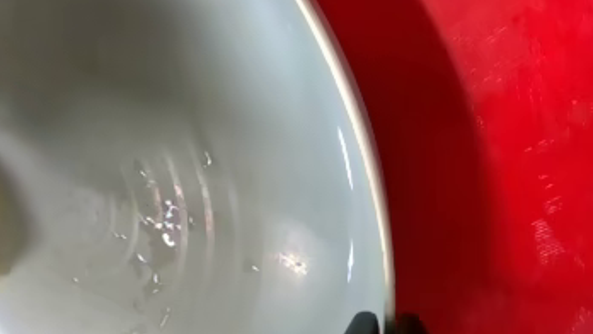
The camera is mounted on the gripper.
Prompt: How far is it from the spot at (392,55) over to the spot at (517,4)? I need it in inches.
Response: 0.9

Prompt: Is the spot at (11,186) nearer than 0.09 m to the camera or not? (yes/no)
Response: no

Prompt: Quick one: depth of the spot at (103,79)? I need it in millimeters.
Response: 126

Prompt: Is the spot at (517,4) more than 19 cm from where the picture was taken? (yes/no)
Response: no

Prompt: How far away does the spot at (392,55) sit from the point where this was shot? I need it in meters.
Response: 0.097

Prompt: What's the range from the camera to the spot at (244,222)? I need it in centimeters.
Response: 12.1

